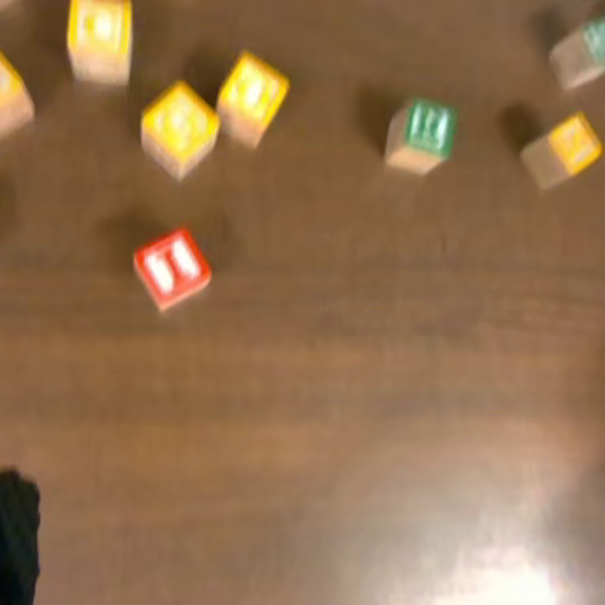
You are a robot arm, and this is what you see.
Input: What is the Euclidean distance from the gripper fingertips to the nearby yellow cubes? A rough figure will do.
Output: 10 inches
